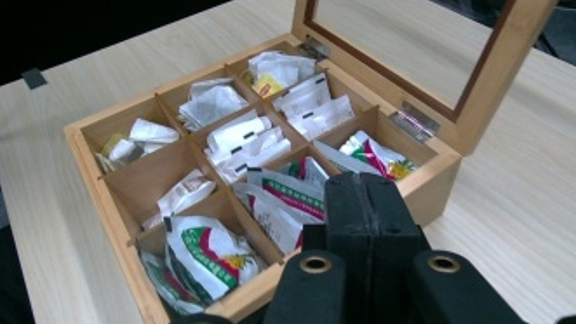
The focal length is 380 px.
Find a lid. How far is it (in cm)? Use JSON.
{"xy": [437, 63], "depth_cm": 28.4}
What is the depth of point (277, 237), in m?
0.26
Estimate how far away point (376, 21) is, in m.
0.32
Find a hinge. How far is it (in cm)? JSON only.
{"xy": [409, 119], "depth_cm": 30.0}
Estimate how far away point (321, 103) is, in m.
0.35
